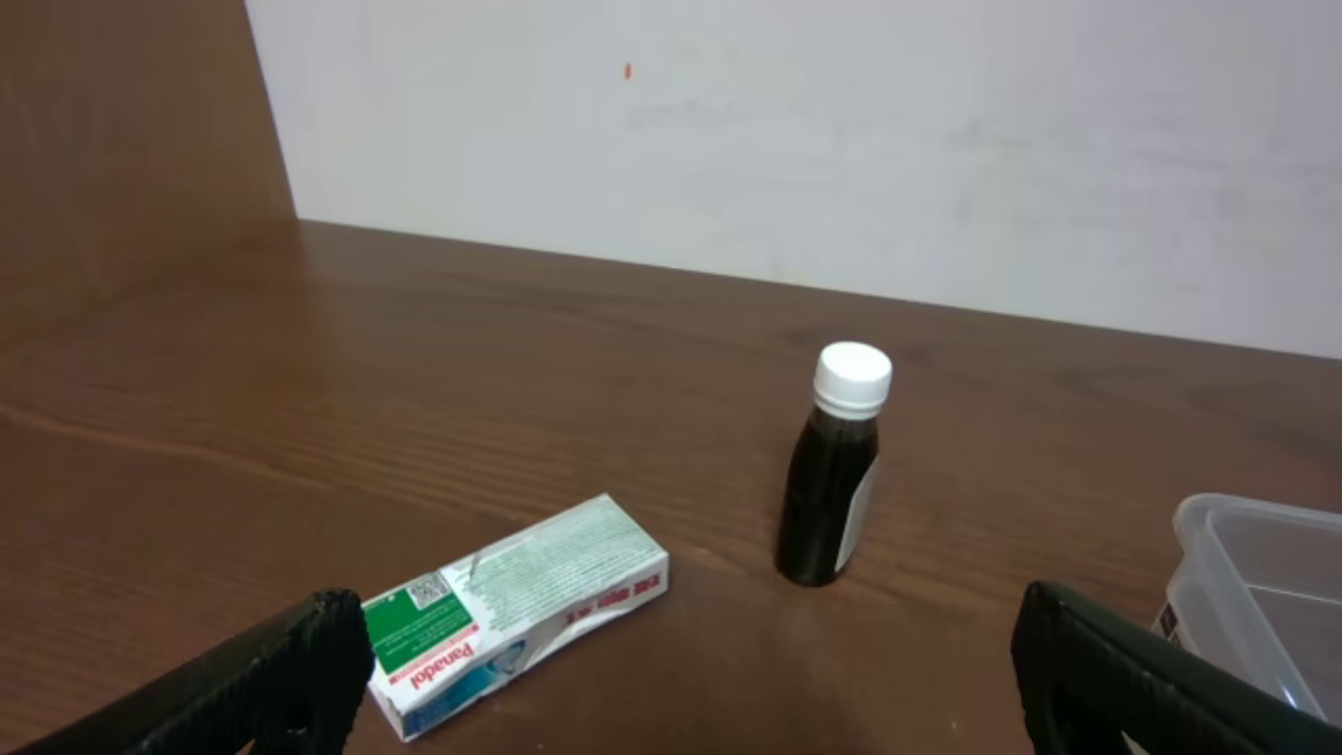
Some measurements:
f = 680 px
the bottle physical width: 0.04 m
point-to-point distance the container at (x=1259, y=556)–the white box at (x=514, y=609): 0.26 m
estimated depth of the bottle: 0.29 m
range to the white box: 0.26 m
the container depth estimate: 0.22 m
